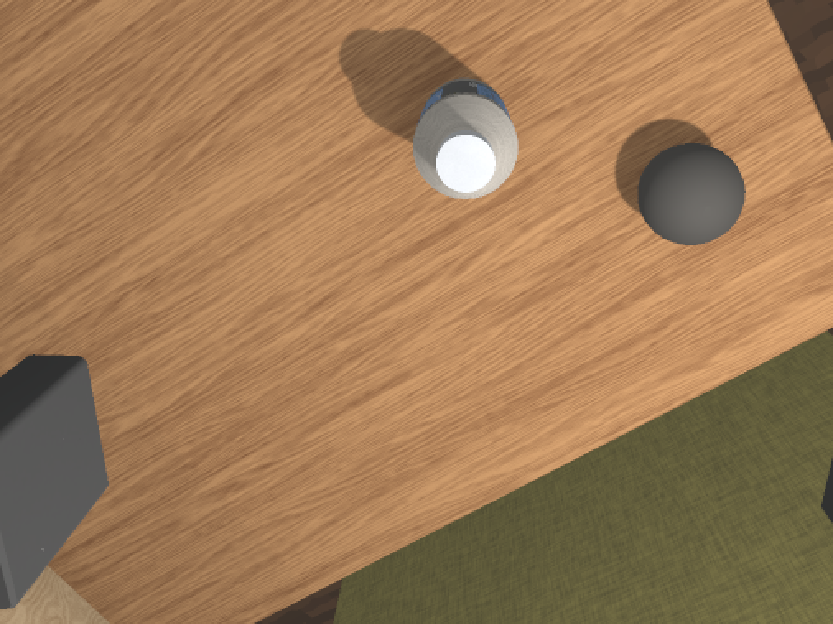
Input: From the wrist camera view, how far is the bottle from the fingertips?
(A) 0.117 m
(B) 0.528 m
(C) 0.249 m
(D) 0.055 m
Output: C
Input: From the wrist camera view, how far is the ball from the fingertips?
(A) 0.732 m
(B) 0.159 m
(C) 0.341 m
Output: C
Input: From the wrist camera view, how far is the spot at pixel (578, 147) from the fingertips?
(A) 0.381 m
(B) 0.830 m
Output: A
Input: From the wrist camera view, how far is the spot at pixel (170, 135) from the fingertips?
(A) 0.423 m
(B) 0.862 m
(C) 1.757 m
Output: A
Input: From the wrist camera view, how far is the spot at pixel (336, 93) from the fingertips?
(A) 0.381 m
(B) 0.189 m
Output: A
